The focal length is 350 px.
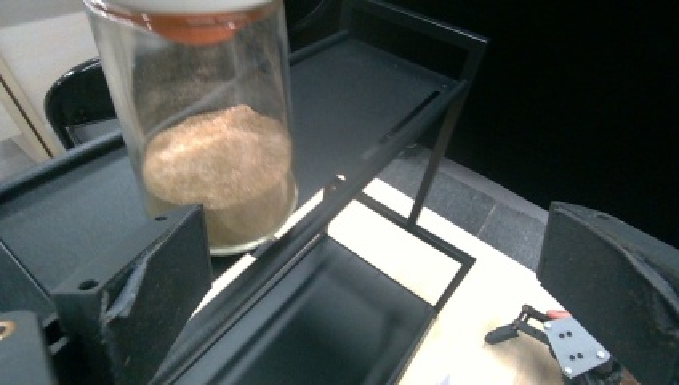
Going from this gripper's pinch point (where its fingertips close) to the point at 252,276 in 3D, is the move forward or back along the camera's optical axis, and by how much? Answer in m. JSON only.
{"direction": "forward", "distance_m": 0.032}

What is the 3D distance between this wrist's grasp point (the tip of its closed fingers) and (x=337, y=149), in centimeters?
11.5

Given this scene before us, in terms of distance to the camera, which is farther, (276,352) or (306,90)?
(276,352)

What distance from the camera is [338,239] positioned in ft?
1.760

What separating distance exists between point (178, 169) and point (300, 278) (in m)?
0.363

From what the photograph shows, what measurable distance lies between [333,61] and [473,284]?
390 millimetres

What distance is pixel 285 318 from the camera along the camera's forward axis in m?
0.433

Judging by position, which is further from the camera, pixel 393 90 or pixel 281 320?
pixel 281 320

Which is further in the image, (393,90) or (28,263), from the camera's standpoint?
(393,90)

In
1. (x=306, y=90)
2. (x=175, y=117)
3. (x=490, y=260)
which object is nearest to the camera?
(x=175, y=117)

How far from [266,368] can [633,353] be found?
390 mm

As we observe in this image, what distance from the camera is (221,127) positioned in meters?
0.134

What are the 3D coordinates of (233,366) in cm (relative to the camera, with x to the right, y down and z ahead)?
(-12.0, 19.5, 38.8)

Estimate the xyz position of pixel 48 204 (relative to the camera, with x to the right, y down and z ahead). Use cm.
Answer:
(-14.5, 0.6, 17.1)

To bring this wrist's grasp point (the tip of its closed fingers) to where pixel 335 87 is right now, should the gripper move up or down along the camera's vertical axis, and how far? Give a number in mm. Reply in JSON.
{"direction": "up", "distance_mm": 91}

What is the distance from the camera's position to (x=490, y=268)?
21.43 inches

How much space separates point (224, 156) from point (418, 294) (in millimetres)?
412

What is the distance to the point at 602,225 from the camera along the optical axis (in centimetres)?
7.7

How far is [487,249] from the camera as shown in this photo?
1.868 ft

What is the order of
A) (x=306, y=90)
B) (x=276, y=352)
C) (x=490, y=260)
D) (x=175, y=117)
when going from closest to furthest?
(x=175, y=117) → (x=306, y=90) → (x=276, y=352) → (x=490, y=260)

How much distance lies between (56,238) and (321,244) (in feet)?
1.242

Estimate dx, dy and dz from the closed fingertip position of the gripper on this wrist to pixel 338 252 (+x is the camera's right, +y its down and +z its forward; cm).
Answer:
(-1.1, 8.1, 40.0)

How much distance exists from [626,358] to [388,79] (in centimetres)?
26.0

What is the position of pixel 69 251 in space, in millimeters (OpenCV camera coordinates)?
(-121, 26, 154)

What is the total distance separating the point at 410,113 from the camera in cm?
26.1

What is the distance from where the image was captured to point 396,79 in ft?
0.972

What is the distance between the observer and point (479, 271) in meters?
0.536
